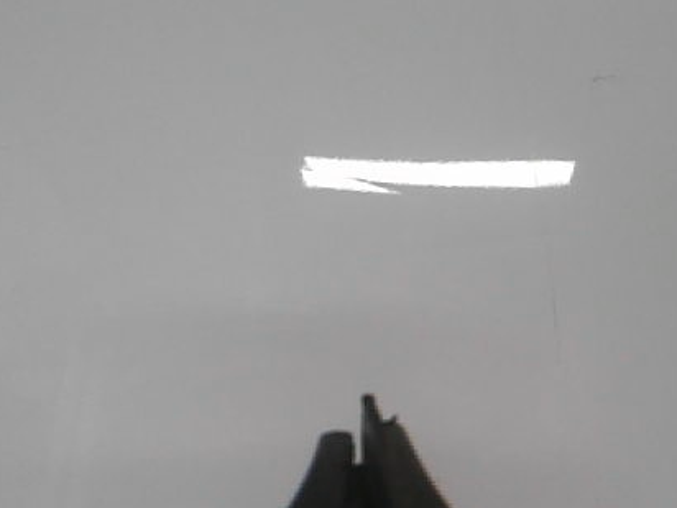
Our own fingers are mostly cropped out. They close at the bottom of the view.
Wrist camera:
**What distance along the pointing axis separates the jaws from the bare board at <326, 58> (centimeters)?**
Moving straight along its axis, the tool tip reaches the level of the bare board at <326, 58> after 24.5 centimeters.

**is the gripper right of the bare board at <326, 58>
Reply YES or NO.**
YES

